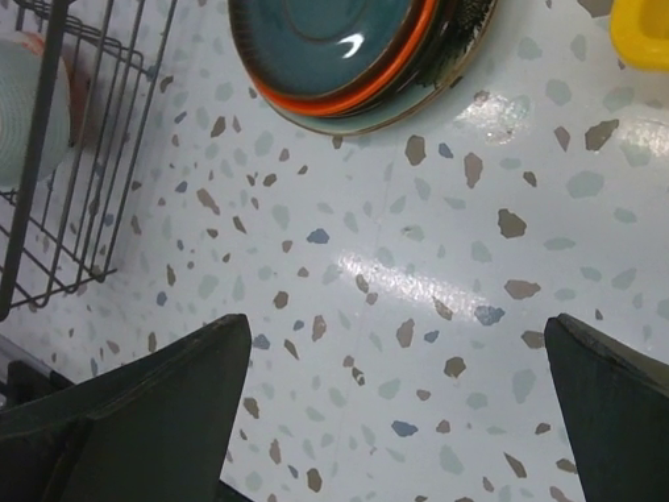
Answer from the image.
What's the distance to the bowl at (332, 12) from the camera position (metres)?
Roughly 0.300 m

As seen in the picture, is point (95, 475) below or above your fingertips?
Below

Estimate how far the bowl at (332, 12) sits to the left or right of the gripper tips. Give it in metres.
Left by 0.038 m

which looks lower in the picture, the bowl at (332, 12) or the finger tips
The finger tips

